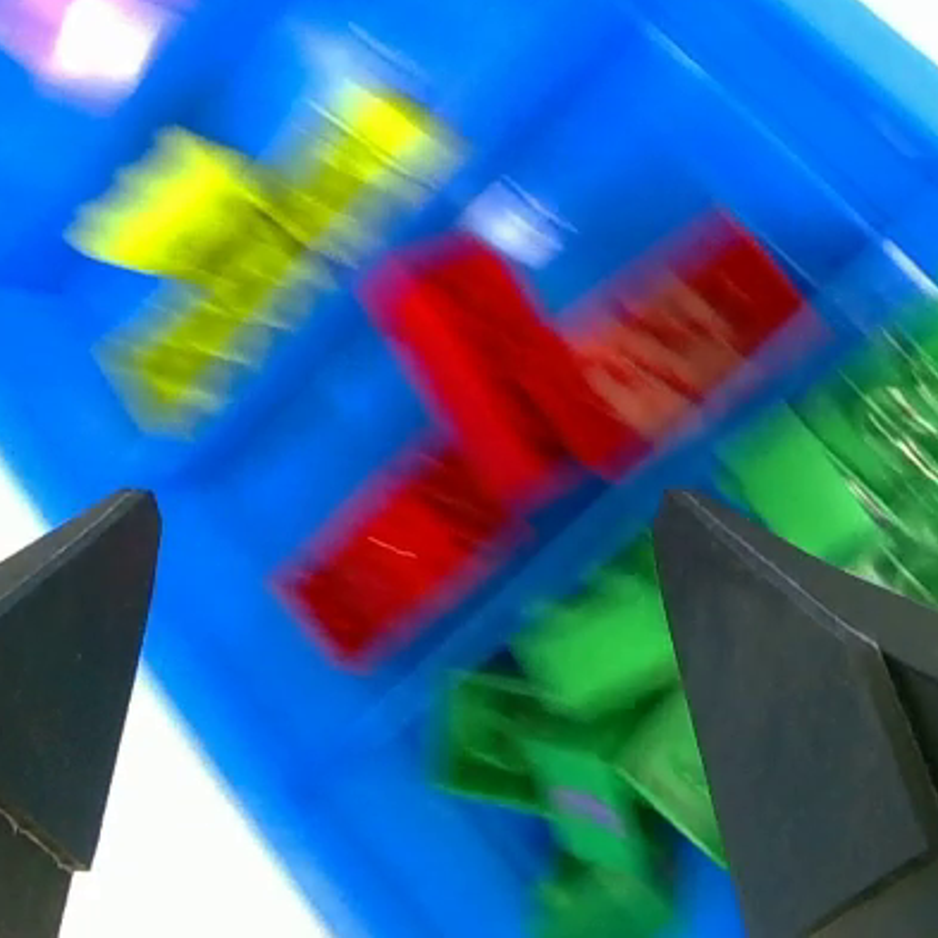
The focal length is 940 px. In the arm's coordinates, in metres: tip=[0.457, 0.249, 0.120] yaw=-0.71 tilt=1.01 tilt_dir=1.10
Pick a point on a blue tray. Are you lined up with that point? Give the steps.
Blue tray: pixel (636, 60)
Spot straight below the gripper: (529, 500)
Gap right in the picture ≈ 0.025 m
Gap up in the picture ≈ 0.117 m
Picture right, in the arm's axes = (cos(yaw), sin(yaw)) = (cos(-0.71), sin(-0.71)) = (0.758, -0.652)
Picture up, in the arm's axes = (-sin(yaw), cos(yaw)) = (0.652, 0.758)
Move = gap right × picture right + gap up × picture up = 0.025 × (0.758, -0.652) + 0.117 × (0.652, 0.758) = (0.095, 0.072) m
Target = tip + move = (0.457, 0.249) + (0.095, 0.072) = (0.552, 0.321) m
Length of the move = √(0.095² + 0.072²) = 0.119 m
Lined up (within 0.02 m)? 0.119 ≥ 0.02, so no
